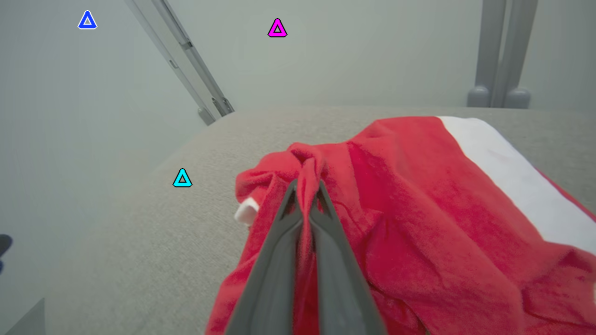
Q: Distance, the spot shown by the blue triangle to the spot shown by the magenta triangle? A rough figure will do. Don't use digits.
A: Twenty-five inches
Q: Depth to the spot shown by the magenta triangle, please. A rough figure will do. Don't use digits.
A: Twenty-six inches
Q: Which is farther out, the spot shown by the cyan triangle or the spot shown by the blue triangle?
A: The spot shown by the blue triangle
